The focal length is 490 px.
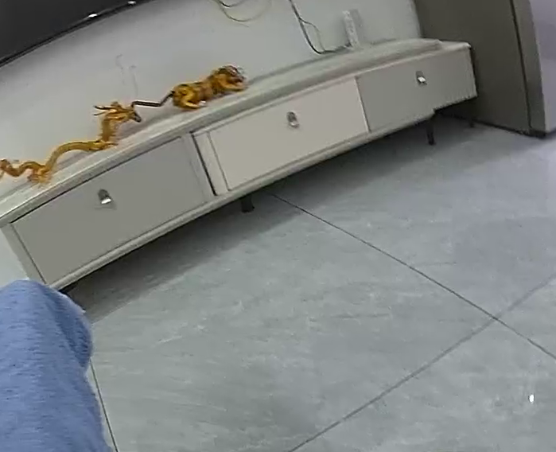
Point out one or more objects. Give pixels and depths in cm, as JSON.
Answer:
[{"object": "glossy tiled floor", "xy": [499, 320], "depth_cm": 94.3}]

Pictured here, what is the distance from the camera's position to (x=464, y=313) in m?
0.987

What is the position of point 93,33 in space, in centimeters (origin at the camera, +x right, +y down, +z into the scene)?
(-59.2, -68.3, 148.9)

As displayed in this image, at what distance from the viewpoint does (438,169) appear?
1.691 metres

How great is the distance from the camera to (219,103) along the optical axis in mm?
1552

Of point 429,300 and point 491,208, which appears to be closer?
point 429,300

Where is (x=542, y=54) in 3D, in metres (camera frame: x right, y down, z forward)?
(0.976, -0.711, 1.588)

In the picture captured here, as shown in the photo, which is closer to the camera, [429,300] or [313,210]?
[429,300]

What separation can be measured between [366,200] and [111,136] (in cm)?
83.9

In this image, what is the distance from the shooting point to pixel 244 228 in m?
1.628

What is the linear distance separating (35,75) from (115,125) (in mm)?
337

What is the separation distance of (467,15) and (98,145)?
1.490m

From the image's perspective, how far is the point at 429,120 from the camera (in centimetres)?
193.2

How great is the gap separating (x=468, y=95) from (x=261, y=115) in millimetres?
933

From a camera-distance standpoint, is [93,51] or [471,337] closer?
[471,337]

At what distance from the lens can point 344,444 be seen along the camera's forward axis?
0.769 m

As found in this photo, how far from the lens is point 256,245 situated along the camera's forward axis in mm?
1504

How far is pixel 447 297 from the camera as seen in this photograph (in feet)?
3.454
